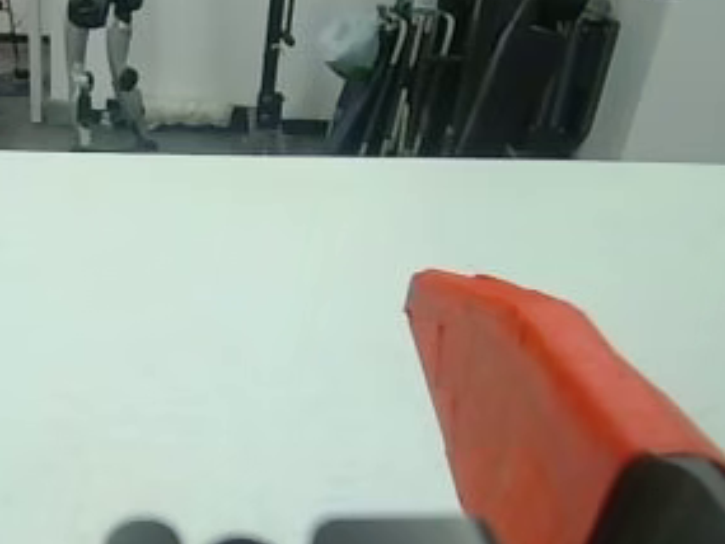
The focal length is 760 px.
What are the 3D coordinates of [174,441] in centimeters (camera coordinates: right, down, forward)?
(-6.6, 6.1, 26.8)

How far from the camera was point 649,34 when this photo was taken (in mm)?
2596

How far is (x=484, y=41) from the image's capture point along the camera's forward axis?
7.413 feet

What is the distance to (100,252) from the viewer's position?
1.371ft

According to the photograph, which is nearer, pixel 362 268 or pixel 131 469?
pixel 131 469

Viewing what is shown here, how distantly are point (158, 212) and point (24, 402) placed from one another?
246 mm

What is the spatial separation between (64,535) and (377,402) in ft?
0.477

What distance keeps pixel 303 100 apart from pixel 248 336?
359.4 centimetres

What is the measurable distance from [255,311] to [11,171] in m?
0.268

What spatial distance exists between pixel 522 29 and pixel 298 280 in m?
1.900

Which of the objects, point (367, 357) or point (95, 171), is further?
point (95, 171)

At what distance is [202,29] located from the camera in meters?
3.672

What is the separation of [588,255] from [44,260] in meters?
0.334

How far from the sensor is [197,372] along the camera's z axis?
31.7cm

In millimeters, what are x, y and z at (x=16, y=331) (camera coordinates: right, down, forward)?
(-151, 25, 318)

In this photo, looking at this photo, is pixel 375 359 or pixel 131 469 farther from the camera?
pixel 375 359

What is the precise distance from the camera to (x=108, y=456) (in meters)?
0.251

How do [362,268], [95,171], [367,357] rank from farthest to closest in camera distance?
[95,171], [362,268], [367,357]

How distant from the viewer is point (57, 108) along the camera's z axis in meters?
3.411

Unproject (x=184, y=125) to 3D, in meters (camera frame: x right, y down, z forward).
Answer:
(-0.823, -0.700, 3.621)

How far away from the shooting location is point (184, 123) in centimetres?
362.3

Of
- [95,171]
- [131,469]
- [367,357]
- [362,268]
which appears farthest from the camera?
[95,171]

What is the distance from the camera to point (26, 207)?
0.467 metres
